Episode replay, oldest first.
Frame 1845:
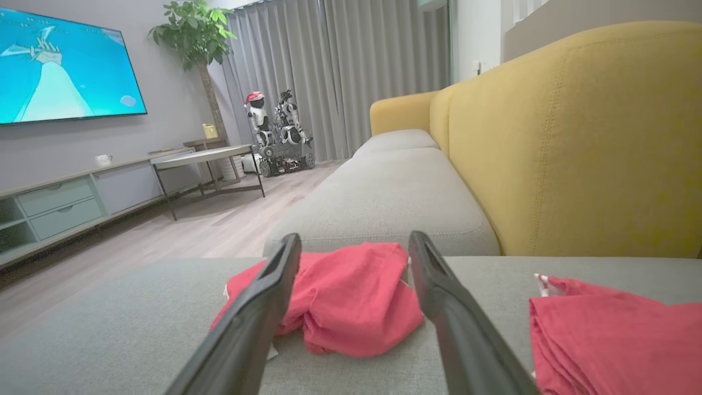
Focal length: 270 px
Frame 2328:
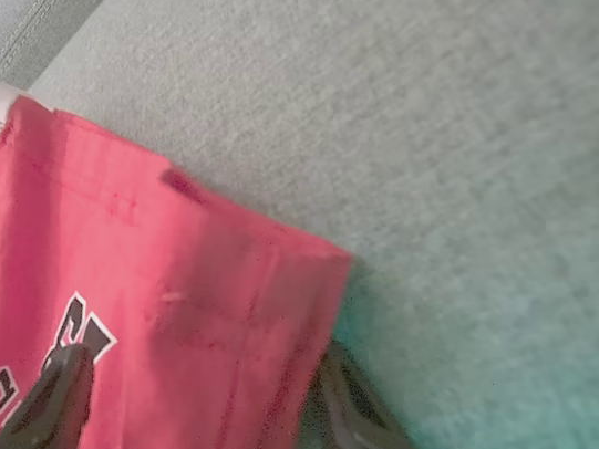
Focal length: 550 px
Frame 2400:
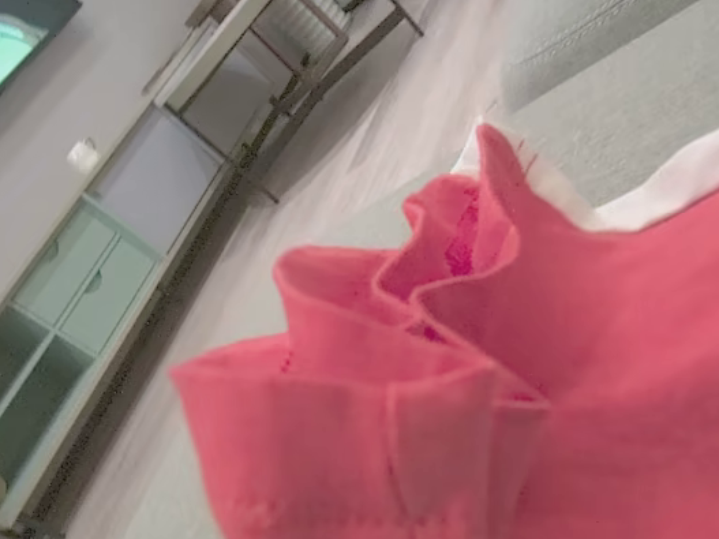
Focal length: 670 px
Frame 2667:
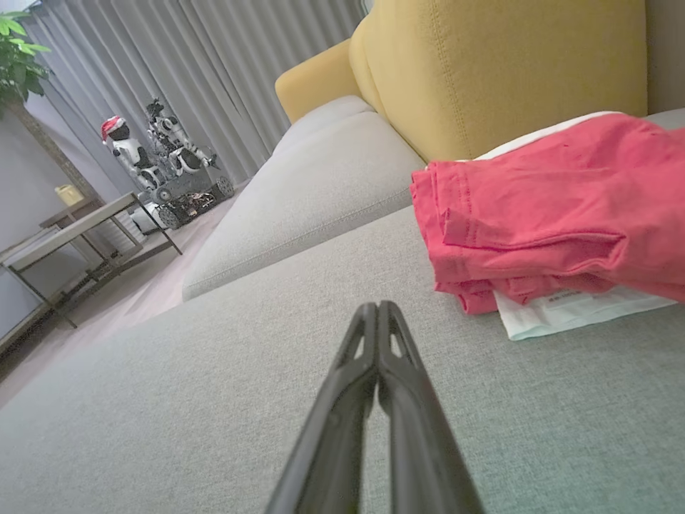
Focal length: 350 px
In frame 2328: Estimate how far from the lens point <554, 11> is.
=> 0.10 m
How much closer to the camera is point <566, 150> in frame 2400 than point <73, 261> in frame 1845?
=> 1.34 m
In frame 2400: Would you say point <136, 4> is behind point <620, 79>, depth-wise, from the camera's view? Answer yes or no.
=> yes
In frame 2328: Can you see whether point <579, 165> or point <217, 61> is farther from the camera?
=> point <217, 61>
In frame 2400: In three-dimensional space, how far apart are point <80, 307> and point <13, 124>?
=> 0.81 m
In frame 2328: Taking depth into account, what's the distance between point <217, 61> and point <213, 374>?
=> 0.09 m
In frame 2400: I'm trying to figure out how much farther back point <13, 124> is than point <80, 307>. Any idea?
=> 0.39 m
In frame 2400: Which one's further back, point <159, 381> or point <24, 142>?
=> point <24, 142>
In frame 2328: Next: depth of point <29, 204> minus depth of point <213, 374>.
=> 0.06 m
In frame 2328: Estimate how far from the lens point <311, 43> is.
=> 0.13 m
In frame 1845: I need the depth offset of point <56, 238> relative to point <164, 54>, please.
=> -1.16 m
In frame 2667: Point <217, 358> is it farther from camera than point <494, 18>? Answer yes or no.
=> no
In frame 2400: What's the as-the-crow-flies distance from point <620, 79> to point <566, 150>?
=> 0.05 m
